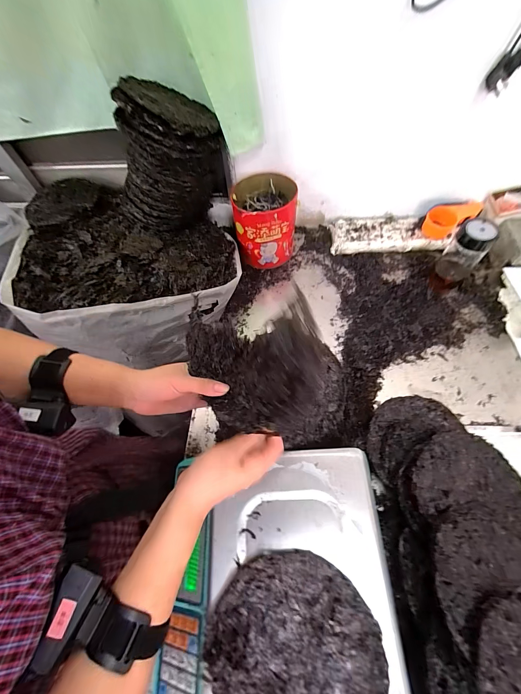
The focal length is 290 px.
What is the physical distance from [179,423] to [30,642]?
80.6 centimetres

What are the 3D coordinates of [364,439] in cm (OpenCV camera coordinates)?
(21.3, 18.9, 58.8)

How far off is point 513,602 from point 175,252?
2.800 feet

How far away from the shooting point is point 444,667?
374mm

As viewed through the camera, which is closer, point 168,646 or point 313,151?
point 168,646

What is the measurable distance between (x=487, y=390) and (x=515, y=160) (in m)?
0.574

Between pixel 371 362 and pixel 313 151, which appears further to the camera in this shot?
pixel 313 151

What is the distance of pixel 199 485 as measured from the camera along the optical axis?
0.285 m

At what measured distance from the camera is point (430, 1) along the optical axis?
501 mm

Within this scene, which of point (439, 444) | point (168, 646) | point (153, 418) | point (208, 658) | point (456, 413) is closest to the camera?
point (208, 658)

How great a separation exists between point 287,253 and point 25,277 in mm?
649

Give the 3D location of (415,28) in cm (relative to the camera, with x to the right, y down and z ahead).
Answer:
(29.0, -59.8, 53.7)

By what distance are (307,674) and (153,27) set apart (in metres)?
1.068

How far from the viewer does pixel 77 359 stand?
0.345 meters

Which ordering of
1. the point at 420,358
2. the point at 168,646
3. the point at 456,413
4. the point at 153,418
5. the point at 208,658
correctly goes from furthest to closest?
the point at 153,418
the point at 420,358
the point at 456,413
the point at 168,646
the point at 208,658

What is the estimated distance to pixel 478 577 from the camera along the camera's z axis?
0.405m

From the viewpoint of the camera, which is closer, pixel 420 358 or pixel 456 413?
pixel 456 413

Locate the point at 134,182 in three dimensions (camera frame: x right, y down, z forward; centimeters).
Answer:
(-30.1, -39.3, 68.3)

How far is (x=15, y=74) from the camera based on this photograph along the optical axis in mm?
603

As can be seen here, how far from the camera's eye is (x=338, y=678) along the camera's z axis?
320 mm

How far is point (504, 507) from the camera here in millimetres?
491

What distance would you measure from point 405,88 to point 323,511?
86.3 centimetres

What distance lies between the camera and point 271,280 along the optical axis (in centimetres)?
83.0
